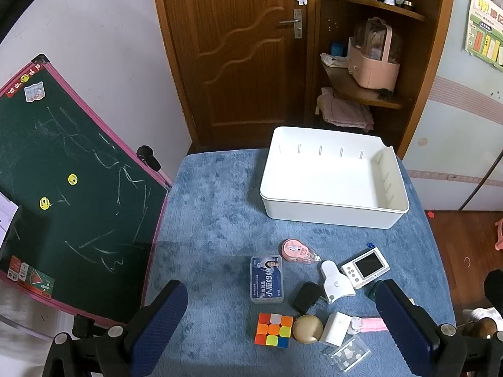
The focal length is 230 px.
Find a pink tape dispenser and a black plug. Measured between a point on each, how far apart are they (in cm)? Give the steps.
Pink tape dispenser: at (297, 250), depth ~ 43.7 cm
Black plug: at (306, 297), depth ~ 37.9 cm
Difference in the image plane ~ 7.8 cm
Depth difference = 43.7 - 37.9 = 5.8 cm
Total distance = sqrt(difference in the image plane**2 + depth difference**2) = sqrt(7.8**2 + 5.8**2) = 9.7 cm
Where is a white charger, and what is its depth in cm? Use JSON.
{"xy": [336, 330], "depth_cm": 32.0}
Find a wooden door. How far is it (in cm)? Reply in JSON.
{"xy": [238, 54], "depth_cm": 105.2}
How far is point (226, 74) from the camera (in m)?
1.158
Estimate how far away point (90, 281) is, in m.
0.379
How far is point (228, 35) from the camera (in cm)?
94.4
